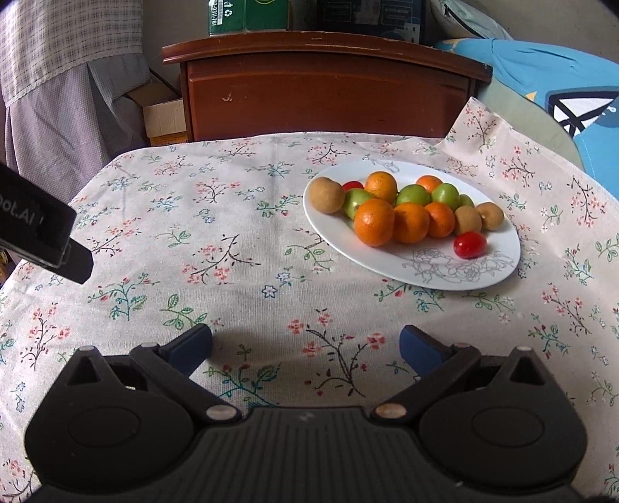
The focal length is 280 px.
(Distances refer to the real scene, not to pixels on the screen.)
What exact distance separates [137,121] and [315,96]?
38.1 cm

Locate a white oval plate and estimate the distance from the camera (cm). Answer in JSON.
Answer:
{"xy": [444, 279], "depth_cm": 17.3}

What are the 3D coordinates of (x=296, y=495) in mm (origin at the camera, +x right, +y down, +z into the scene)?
(-1, 38, 35)

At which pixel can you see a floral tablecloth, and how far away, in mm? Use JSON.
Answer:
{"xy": [193, 231], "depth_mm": 229}

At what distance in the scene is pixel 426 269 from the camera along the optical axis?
0.183 meters

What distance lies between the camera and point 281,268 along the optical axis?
19.9cm

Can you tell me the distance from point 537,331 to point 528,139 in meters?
0.232

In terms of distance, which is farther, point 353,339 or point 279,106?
point 279,106

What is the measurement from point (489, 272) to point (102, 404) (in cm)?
22.6

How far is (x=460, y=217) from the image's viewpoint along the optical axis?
214mm

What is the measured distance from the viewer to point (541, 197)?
0.805 feet

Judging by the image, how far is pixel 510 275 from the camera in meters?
0.190

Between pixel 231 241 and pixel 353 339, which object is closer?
pixel 353 339

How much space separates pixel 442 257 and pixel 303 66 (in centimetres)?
31.2

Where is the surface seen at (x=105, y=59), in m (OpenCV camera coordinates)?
(-0.399, -0.400, 0.363)

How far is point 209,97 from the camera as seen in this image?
14.07 inches

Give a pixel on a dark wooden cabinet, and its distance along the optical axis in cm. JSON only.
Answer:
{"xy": [325, 85], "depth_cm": 35.2}

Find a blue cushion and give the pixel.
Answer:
(560, 85)

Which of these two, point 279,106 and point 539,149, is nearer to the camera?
point 539,149

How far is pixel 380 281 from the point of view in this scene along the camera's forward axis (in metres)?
0.187

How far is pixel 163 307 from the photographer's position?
0.166 metres
